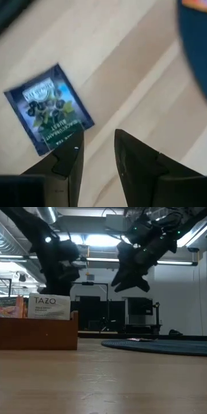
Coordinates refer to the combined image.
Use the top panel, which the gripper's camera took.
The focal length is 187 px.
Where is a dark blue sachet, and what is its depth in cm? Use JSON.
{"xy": [49, 108], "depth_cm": 19.6}
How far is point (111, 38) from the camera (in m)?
0.212
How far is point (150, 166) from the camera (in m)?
0.064
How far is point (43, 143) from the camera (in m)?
0.194
